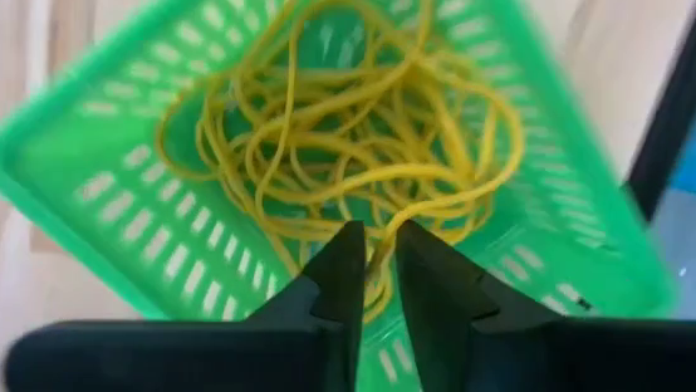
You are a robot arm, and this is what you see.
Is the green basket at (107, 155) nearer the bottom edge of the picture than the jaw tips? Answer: No.
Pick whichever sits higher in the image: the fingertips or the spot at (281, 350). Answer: The fingertips.
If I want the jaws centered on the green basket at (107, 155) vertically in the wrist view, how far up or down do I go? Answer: Up: 2.1 centimeters.
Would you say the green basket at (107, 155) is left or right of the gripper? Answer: Left.
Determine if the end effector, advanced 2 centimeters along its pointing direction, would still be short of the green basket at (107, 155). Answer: No.
